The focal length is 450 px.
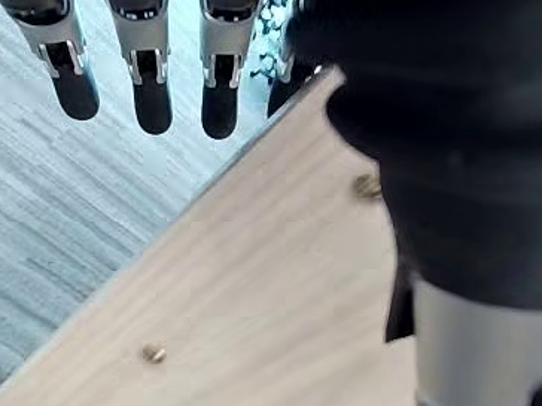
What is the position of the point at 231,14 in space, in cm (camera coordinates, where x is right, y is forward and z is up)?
(-1.2, 13.8, 5.7)

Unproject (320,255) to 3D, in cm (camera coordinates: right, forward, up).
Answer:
(1.3, 12.8, -1.4)

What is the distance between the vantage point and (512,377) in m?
0.067

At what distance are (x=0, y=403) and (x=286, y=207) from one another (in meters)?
0.161

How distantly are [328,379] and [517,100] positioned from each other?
0.115m

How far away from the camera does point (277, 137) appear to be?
0.117 meters

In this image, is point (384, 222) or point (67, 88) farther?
point (67, 88)

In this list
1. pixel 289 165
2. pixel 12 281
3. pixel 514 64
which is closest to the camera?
pixel 514 64

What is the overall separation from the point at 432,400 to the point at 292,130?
6.7 centimetres

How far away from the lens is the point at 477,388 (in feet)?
0.228

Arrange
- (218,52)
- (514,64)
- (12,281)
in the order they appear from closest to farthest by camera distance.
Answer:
(514,64) < (218,52) < (12,281)

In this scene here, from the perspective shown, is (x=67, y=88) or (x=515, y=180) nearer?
(x=515, y=180)

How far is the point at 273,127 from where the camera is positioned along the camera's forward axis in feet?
0.393

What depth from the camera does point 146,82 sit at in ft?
0.589

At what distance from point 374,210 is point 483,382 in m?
0.057

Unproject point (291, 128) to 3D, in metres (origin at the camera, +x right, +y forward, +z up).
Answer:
(0.005, 0.116, 0.019)

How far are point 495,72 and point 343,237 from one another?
79mm

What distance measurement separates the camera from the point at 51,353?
6.49 inches

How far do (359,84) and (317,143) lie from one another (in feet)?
0.189

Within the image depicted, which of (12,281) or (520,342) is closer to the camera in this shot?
(520,342)

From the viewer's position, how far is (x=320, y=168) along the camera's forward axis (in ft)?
0.389

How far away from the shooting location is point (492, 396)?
0.069 meters

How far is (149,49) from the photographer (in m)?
0.165
